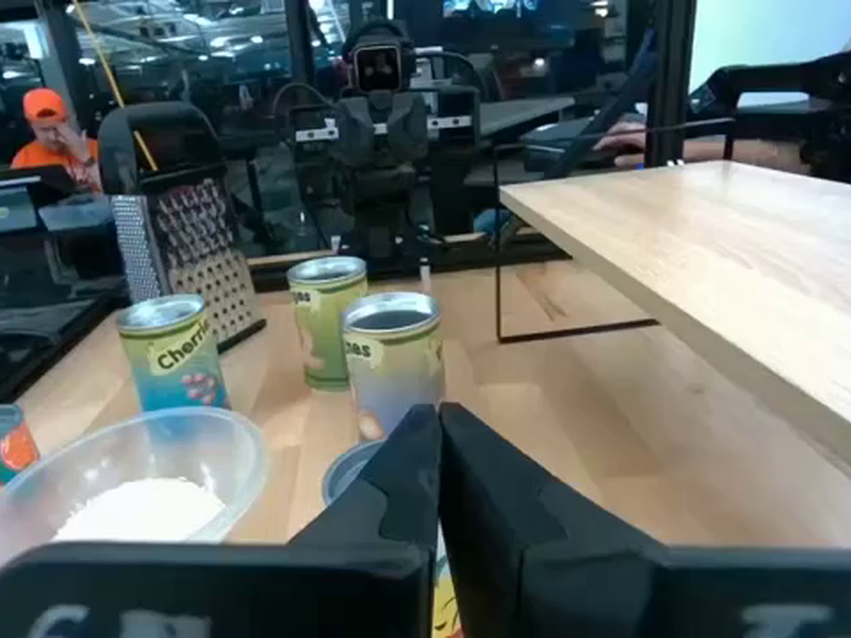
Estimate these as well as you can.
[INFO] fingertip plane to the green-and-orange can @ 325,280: 34.9 centimeters
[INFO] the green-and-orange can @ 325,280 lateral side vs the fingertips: Left
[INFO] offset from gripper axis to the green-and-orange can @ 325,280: 5.5 centimeters to the left, then 6.9 centimeters down
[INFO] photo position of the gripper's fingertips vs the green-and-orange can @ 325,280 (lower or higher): Lower
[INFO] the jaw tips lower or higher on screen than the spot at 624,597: Higher
